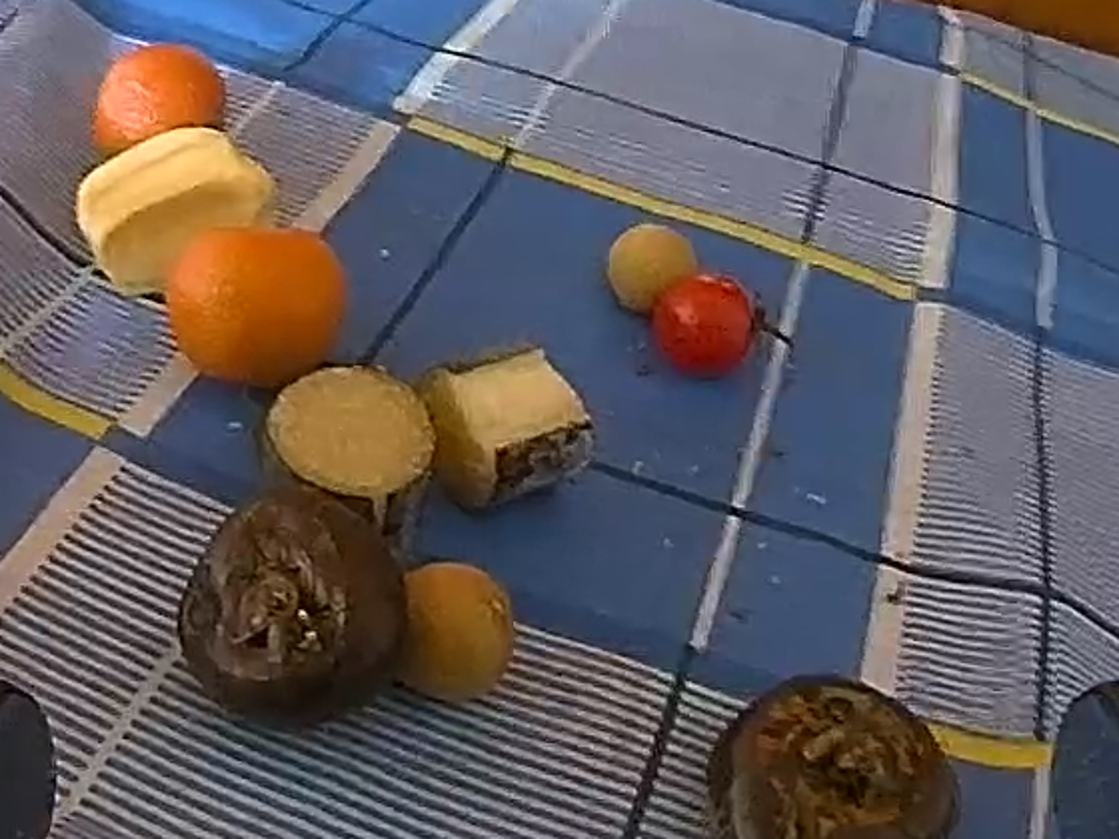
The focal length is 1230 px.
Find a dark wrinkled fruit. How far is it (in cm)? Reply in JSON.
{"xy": [828, 772], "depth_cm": 20.3}
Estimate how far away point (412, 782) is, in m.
0.213
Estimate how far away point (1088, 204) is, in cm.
41.7
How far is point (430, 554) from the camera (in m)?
0.256
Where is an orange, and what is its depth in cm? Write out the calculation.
Pixel: (250, 292)
Edges: (166, 306), (344, 306)
Span in the image = 344 - 166 = 178 px
Actual span ≈ 4.0 cm
Depth = focal length · actual span / span in the image = 1230 · 4.0 / 178 = 27.6 cm
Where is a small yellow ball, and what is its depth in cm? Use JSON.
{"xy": [650, 256], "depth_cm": 32.6}
